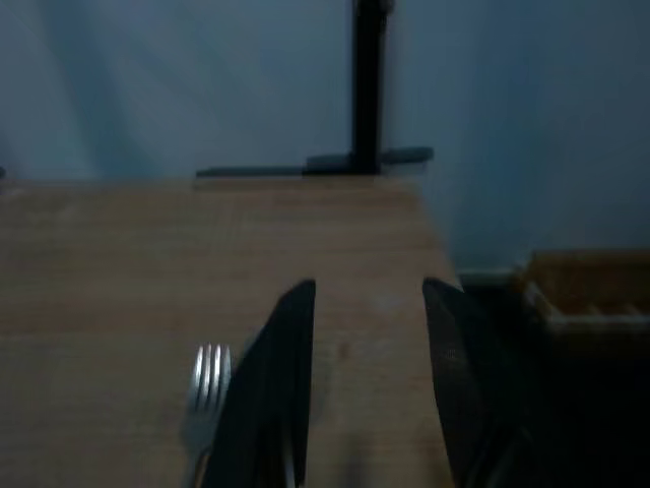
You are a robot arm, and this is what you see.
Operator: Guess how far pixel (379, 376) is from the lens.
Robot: It's about 8.7 inches away.
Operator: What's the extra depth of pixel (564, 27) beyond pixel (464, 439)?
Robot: 28.8 inches, approximately.
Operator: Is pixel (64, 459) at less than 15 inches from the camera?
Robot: Yes.
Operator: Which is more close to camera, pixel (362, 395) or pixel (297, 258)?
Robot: pixel (362, 395)
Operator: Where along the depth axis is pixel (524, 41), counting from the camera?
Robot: It's roughly 32.2 inches from the lens.
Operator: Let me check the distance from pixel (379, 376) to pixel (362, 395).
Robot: Close to 0.6 inches.
